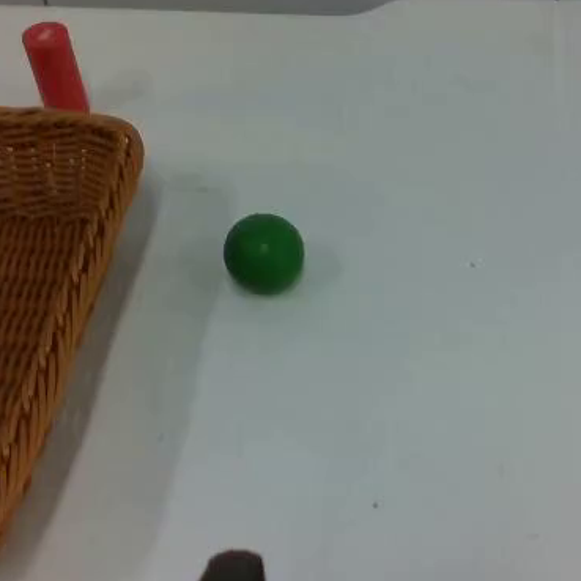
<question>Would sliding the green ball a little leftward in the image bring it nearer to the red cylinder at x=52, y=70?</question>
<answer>yes</answer>
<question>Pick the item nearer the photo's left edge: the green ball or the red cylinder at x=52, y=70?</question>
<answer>the red cylinder</answer>
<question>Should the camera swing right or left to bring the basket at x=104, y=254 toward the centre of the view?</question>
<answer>left</answer>
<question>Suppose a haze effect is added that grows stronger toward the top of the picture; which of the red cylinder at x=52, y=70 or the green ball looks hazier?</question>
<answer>the red cylinder</answer>
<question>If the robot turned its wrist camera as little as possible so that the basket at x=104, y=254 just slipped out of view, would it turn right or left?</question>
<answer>right</answer>
